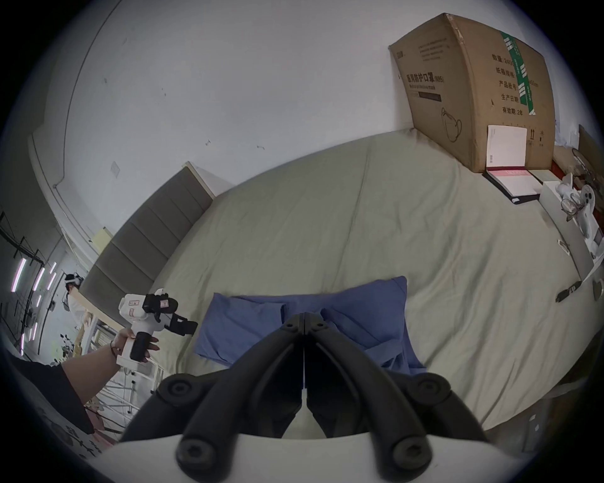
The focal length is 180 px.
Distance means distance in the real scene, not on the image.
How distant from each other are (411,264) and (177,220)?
125.4 cm

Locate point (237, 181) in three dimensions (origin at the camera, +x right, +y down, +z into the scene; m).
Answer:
(-0.484, -0.451, 1.229)

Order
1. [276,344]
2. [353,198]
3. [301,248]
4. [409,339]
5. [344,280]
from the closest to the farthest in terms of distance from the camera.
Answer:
1. [276,344]
2. [409,339]
3. [344,280]
4. [301,248]
5. [353,198]

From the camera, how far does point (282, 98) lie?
0.786m

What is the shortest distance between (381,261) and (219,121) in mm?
1208

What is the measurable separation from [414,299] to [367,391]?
26.2 centimetres

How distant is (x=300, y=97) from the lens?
30.47 inches

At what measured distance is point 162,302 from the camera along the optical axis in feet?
1.073

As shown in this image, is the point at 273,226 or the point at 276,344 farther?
the point at 273,226

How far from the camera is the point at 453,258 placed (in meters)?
0.251

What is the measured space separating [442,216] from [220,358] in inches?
22.84

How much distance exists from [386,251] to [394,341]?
181 millimetres

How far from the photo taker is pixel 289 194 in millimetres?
696

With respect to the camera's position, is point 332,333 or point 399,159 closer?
point 332,333

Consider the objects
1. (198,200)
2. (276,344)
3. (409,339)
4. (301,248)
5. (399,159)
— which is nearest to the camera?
(276,344)

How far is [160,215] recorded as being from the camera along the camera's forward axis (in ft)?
2.878

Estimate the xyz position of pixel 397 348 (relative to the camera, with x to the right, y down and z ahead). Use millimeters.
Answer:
(128, 143, 189)

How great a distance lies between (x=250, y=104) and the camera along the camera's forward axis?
2.690 ft

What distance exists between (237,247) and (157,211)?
29.89 inches

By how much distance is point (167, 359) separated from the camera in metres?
0.351

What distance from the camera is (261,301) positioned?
0.377 meters

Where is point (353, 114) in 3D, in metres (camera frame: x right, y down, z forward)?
(0.284, -0.702, 0.802)
